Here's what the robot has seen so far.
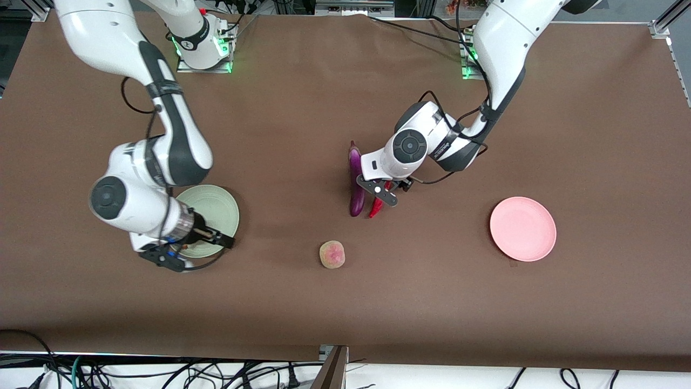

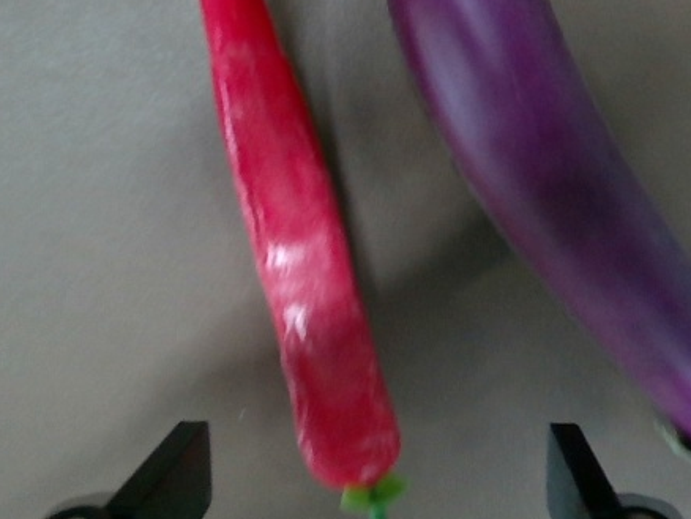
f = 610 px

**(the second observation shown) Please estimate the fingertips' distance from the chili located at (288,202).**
about 68 mm

